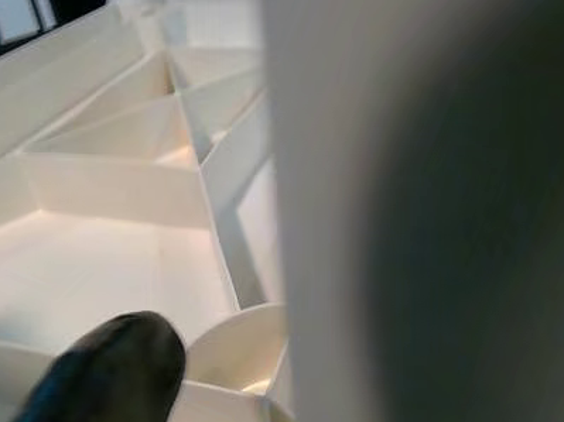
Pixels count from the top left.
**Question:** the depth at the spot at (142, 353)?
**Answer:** roughly 8.3 centimetres

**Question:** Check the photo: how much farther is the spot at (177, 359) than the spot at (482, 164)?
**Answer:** roughly 2.0 centimetres

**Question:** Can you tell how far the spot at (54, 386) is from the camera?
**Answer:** roughly 7.1 centimetres

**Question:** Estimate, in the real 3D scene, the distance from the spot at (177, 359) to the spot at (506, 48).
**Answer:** roughly 6.5 centimetres

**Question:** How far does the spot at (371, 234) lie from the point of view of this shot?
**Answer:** roughly 8.6 centimetres

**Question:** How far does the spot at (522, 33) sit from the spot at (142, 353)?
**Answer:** roughly 6.6 centimetres

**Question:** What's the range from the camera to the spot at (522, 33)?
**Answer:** roughly 6.6 centimetres

